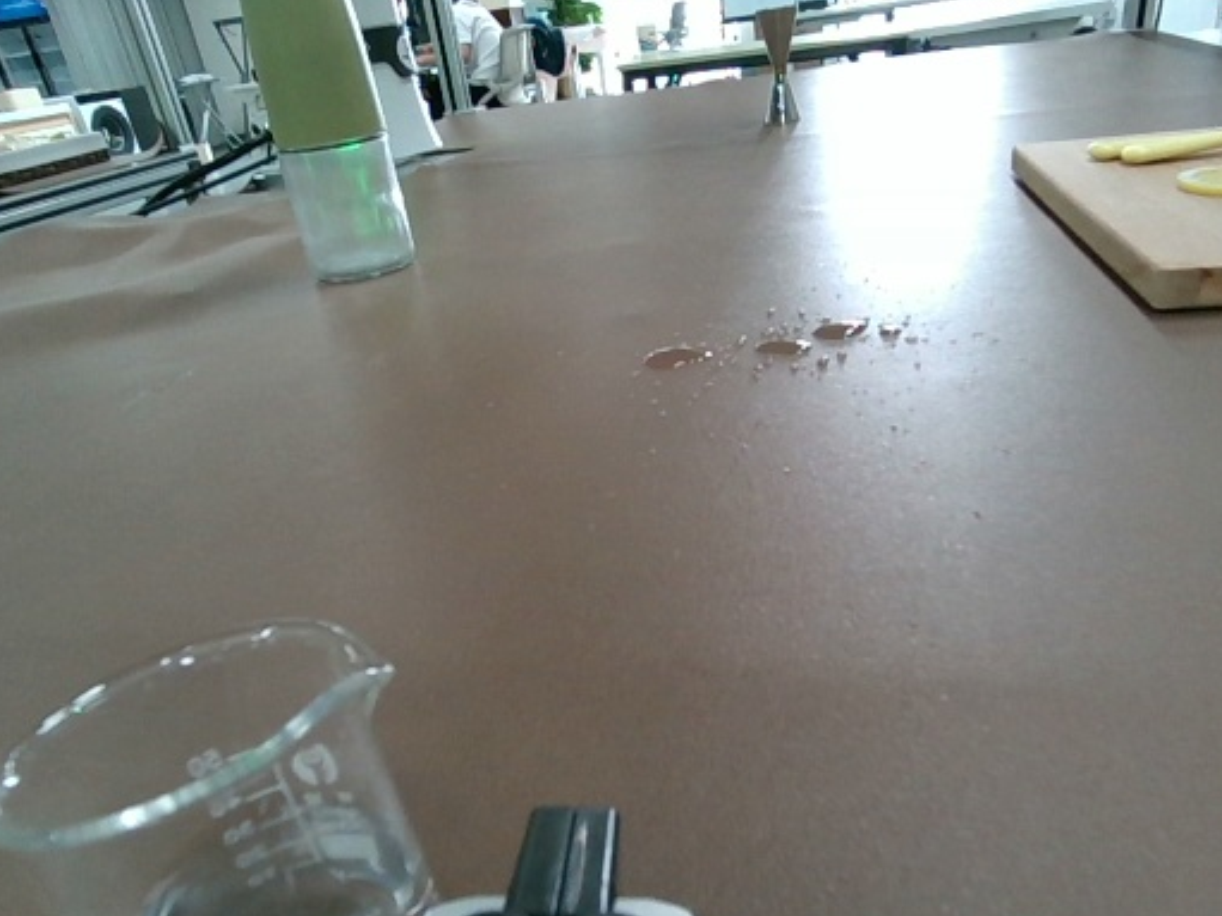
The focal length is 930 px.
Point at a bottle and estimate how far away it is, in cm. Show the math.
Location: (295, 8)
Edge pixels: (271, 122), (377, 93)
Apparent span = √((377 - 271)² + (122 - 93)²) = 110 px
Physical span ≈ 6.8 cm
Distance = focal length × physical span / apparent span = 930 × 6.8 / 110 = 57.5 cm
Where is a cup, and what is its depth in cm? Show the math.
Location: (206, 811)
Edge pixels: (14, 851), (388, 779)
Apparent span = √((388 - 14)² + (851 - 779)²) = 381 px
Physical span ≈ 7.3 cm
Distance = focal length × physical span / apparent span = 930 × 7.3 / 381 = 17.8 cm
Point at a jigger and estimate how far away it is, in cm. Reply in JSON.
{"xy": [773, 22], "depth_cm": 100.1}
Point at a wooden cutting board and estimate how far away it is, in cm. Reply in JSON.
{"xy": [1189, 249], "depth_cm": 38.6}
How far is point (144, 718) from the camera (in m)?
0.22
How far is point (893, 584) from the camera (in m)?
0.23
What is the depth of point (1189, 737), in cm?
17.5
